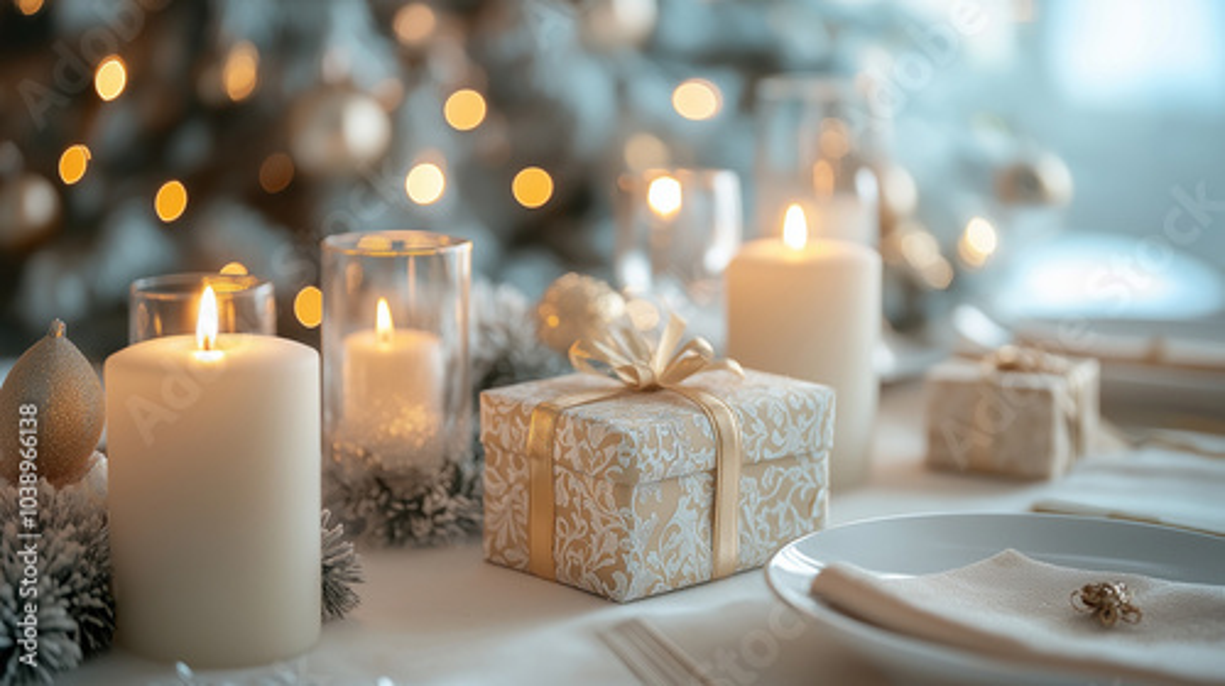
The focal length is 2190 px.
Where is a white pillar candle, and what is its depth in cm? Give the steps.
Position in the image: (214, 498)
Edge pixels: (209, 292), (219, 665)
Size in pixels = √((219 − 209)² + (665 − 292)²) = 373 px
Actual size ≈ 14.4 cm
Distance = focal length × actual size ÷ size in pixels = 2190 × 14.4 ÷ 373 = 84.5 cm
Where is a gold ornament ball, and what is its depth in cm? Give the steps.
Position in the image: (576, 309)
Edge pixels: (537, 329), (616, 292)
Size in pixels = √((616 − 537)² + (329 − 292)²) = 87 px
Actual size ≈ 4.5 cm
Distance = focal length × actual size ÷ size in pixels = 2190 × 4.5 ÷ 87 = 113.3 cm
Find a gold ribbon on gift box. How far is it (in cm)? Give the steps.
Position in the image: (638, 378)
Edge pixels: (527, 569), (711, 346)
Size in pixels = √((711 − 527)² + (569 − 346)²) = 289 px
Actual size ≈ 12.9 cm
Distance = focal length × actual size ÷ size in pixels = 2190 × 12.9 ÷ 289 = 97.8 cm
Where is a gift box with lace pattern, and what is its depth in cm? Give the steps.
Position in the image: (652, 478)
Edge pixels: (486, 498), (826, 461)
Size in pixels = √((826 − 486)² + (498 − 461)²) = 342 px
Actual size ≈ 14.8 cm
Distance = focal length × actual size ÷ size in pixels = 2190 × 14.8 ÷ 342 = 94.8 cm
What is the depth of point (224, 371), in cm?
84.0
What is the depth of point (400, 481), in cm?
101.1
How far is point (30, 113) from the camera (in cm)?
121.8
